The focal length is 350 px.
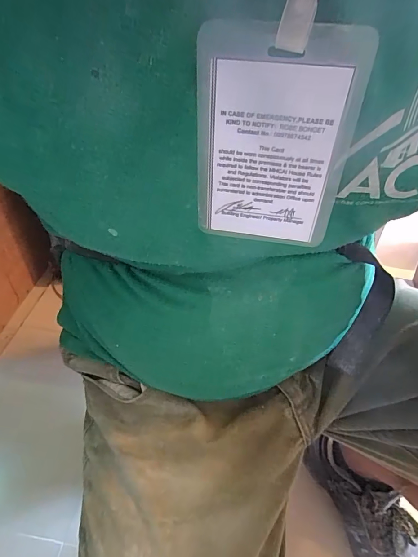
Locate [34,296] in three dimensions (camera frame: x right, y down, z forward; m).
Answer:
(-0.440, 0.046, 0.871)

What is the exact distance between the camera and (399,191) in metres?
0.205

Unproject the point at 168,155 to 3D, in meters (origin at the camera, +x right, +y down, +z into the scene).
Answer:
(-0.020, -0.061, 0.170)

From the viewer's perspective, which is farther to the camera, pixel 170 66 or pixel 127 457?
pixel 127 457

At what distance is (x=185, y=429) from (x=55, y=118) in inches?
10.65

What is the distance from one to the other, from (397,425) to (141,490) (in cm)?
22.5

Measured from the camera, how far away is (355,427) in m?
0.322

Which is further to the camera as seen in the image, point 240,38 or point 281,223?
point 281,223

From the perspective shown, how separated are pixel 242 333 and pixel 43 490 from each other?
55.4 cm

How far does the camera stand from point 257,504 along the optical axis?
11.27 inches

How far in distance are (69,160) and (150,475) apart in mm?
268

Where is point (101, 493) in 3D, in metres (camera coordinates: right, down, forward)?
(-0.096, 0.194, 0.311)

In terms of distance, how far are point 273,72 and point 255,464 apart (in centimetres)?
29.3

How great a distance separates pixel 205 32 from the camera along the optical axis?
0.140m

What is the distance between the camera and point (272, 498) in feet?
0.952

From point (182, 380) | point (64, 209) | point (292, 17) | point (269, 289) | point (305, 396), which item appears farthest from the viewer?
point (305, 396)

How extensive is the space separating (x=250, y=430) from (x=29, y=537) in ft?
1.511

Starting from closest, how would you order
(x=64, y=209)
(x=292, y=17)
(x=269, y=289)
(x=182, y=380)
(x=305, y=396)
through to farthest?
1. (x=292, y=17)
2. (x=64, y=209)
3. (x=269, y=289)
4. (x=182, y=380)
5. (x=305, y=396)

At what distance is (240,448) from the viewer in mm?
306

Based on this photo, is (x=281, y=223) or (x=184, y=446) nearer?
(x=281, y=223)

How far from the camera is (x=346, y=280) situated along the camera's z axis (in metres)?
0.278

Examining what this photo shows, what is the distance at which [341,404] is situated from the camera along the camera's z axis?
0.320 meters

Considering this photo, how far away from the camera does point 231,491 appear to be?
11.45 inches
